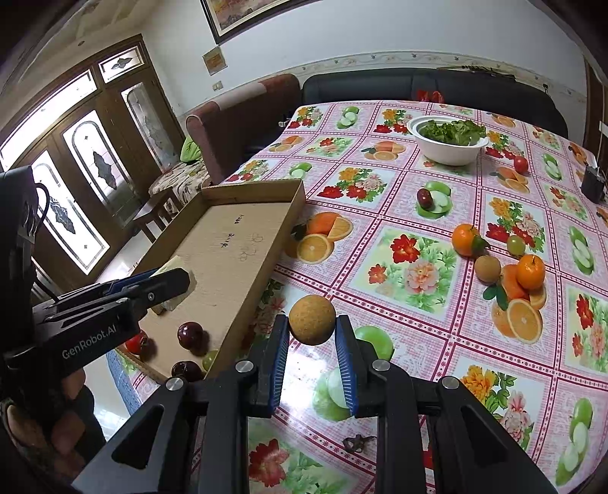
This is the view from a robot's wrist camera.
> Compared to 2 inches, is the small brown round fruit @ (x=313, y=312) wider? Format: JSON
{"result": false}
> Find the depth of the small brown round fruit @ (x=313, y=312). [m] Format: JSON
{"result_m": 0.112}
